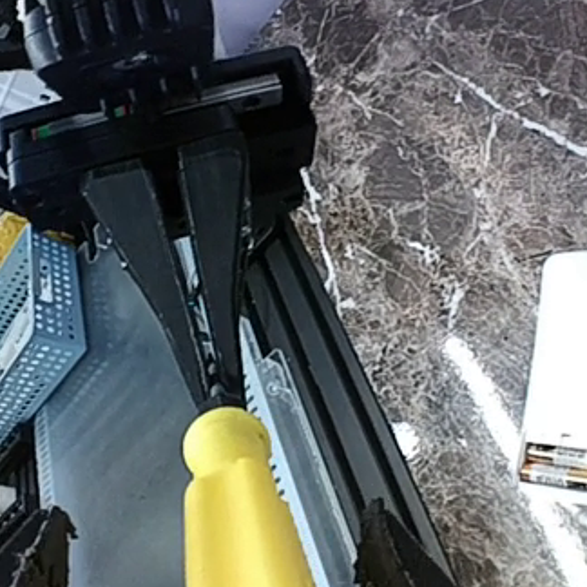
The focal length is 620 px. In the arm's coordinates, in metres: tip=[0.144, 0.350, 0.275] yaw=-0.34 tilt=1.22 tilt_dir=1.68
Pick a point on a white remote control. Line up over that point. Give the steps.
White remote control: at (577, 388)
Where the gripper would land: (213, 543)
Error right in the image ≈ -0.011 m (as if seen from straight overhead; perspective puts the point's pixel right of the landing spot)
Error up in the image ≈ 0.070 m
Image right, in the arm's axes = (cos(yaw), sin(yaw)) = (cos(-0.34), sin(-0.34)) = (0.943, -0.333)
Image up, in the arm's axes = (-sin(yaw), cos(yaw)) = (0.333, 0.943)
Move = error right × image right + error up × image up = -0.011 × (0.943, -0.333) + 0.070 × (0.333, 0.943) = (0.013, 0.070) m
New position = tip + move = (0.144, 0.350) + (0.013, 0.070) = (0.157, 0.420) m
Length of the move = √(0.013² + 0.070²) = 0.071 m
Lined up to begin with (within 0.02 m)? 0.071 ≥ 0.02, so no
